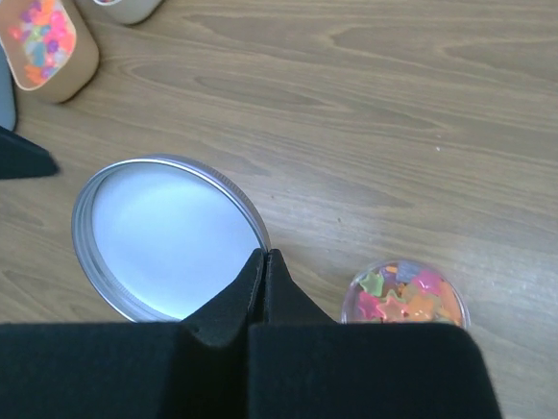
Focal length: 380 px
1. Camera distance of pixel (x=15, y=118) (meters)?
0.514 metres
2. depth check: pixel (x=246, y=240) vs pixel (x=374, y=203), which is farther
pixel (x=374, y=203)
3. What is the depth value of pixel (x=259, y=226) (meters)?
0.146 metres
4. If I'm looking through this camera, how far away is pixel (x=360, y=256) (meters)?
0.322 metres
